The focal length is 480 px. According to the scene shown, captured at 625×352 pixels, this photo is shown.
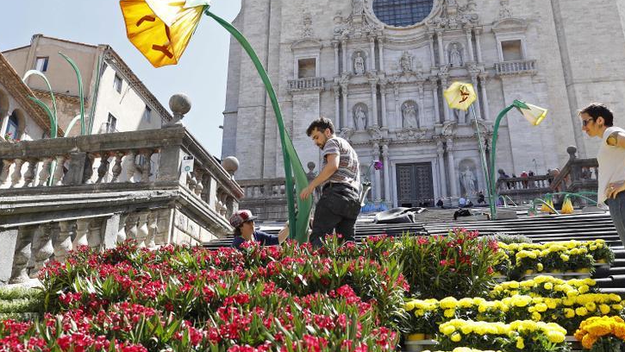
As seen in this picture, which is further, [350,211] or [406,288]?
[350,211]

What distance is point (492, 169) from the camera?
512 inches

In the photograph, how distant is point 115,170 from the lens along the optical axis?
7.41 metres

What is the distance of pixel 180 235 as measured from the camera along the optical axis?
6.99 meters

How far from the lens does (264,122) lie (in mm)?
28389

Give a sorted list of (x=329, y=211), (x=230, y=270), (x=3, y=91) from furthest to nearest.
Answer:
1. (x=3, y=91)
2. (x=329, y=211)
3. (x=230, y=270)

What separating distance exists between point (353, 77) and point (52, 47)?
16.2 meters

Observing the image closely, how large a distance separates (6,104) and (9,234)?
1661 centimetres

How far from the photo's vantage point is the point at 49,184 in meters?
8.60

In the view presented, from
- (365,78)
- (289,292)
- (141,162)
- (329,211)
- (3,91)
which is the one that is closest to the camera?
(289,292)

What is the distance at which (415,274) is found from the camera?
4.13 m

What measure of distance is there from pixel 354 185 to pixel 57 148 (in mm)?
5630

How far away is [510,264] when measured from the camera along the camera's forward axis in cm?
496

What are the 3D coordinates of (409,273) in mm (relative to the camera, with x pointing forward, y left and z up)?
(4153, -846, -842)

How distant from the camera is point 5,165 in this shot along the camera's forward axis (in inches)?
336

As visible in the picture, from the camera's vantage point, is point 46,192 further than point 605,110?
Yes

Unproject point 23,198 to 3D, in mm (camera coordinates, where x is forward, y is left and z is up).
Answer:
(4621, 2790, -220)

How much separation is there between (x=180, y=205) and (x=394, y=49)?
23.5 m

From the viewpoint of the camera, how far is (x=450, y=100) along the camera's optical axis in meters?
14.9

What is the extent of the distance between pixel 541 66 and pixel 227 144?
61.1 feet

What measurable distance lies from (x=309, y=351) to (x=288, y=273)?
175cm

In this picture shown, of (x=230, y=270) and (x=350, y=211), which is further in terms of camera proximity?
(x=350, y=211)

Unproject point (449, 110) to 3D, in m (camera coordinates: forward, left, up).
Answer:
(25.61, -7.36, 3.49)
